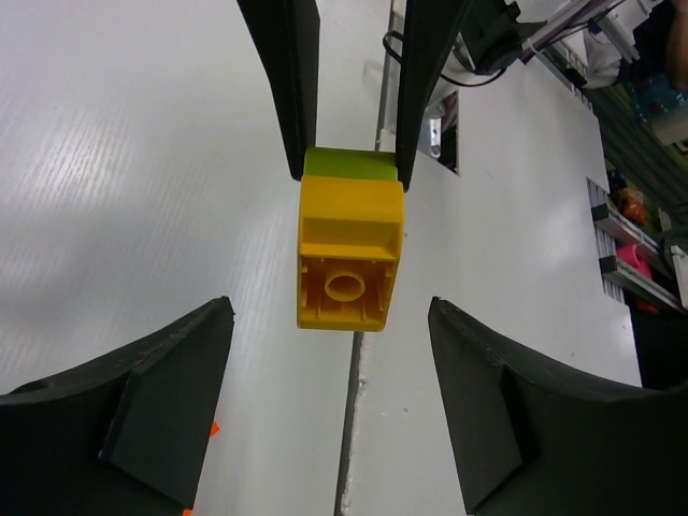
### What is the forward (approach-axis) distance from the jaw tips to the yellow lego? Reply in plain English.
About 9 millimetres.

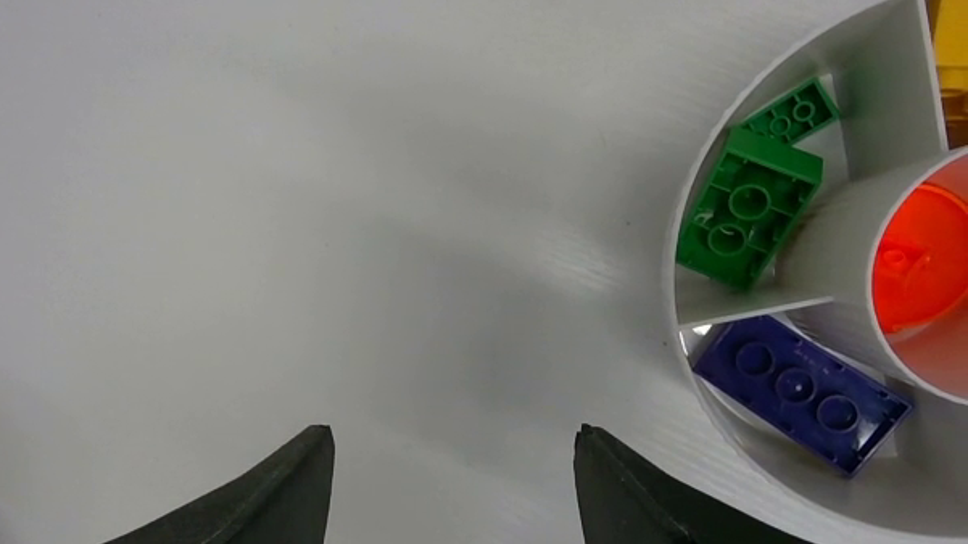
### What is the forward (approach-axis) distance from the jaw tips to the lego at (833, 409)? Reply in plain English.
About 44 millimetres.

